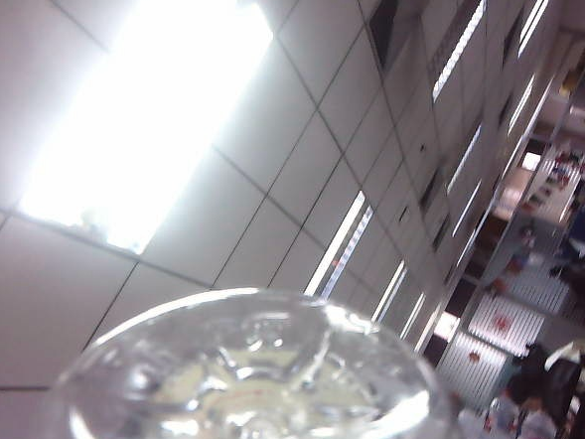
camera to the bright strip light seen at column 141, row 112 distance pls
About 1.64 metres from the camera.
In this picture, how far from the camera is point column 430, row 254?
5.47 metres or so.
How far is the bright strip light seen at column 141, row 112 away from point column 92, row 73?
Looks like 0.22 metres.
